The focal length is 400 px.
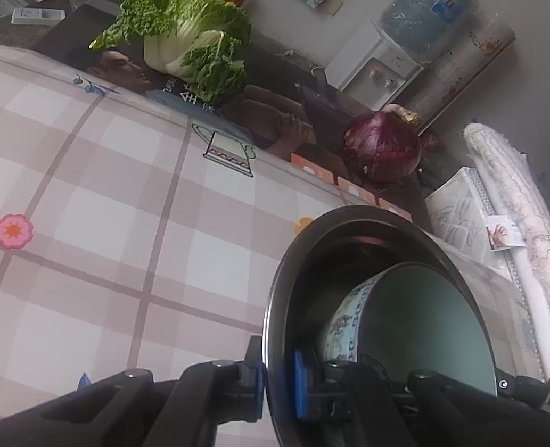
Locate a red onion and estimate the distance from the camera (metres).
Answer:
(383, 148), 0.440 metres

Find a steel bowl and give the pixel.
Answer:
(362, 222)

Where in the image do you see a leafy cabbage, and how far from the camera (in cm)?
[186, 33], 35.1 cm

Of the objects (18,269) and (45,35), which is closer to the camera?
(18,269)

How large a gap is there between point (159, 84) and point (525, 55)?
2007 mm

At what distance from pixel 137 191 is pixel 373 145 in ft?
0.990

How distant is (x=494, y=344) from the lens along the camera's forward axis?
0.342 meters

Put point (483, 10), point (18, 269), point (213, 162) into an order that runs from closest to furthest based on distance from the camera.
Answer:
point (18, 269), point (213, 162), point (483, 10)

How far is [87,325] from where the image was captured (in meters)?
0.162

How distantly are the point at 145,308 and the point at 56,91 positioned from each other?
0.560 feet

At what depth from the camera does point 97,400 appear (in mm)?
75

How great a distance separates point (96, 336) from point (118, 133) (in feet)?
0.459

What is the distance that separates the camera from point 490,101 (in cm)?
183.8

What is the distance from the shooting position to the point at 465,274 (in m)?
0.390

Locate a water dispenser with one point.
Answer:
(388,65)

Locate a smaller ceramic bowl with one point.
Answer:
[426,326]

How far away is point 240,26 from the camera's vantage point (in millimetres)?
381

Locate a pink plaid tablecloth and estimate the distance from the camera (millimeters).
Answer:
[64,188], 197 millimeters

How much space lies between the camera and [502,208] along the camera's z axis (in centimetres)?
56.6

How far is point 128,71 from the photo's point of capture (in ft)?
1.208

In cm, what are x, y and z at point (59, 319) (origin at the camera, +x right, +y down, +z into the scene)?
(-9.8, 4.2, 15.7)

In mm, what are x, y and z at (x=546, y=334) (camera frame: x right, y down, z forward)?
(358, 140, 417)

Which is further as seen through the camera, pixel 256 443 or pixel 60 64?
pixel 60 64
